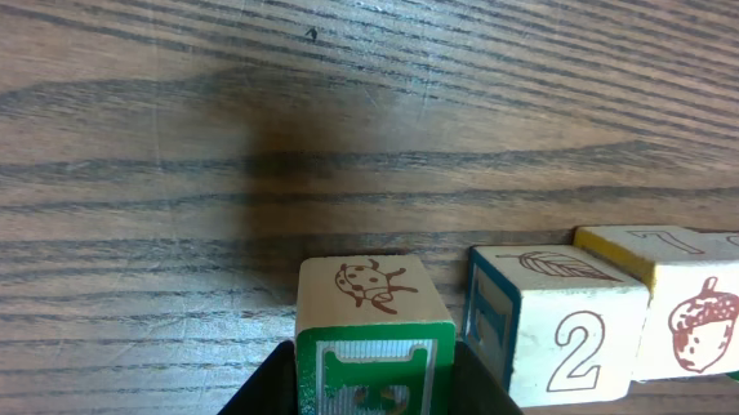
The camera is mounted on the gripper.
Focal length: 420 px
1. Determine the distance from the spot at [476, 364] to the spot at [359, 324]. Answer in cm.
My estimate is 2.5cm.
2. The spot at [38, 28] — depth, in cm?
Looks like 8.9cm.
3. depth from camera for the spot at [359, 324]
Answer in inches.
3.0in.
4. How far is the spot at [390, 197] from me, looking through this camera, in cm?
Approximately 10.8cm.
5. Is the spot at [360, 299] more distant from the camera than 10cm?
No
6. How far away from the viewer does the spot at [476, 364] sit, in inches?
3.2in from the camera.
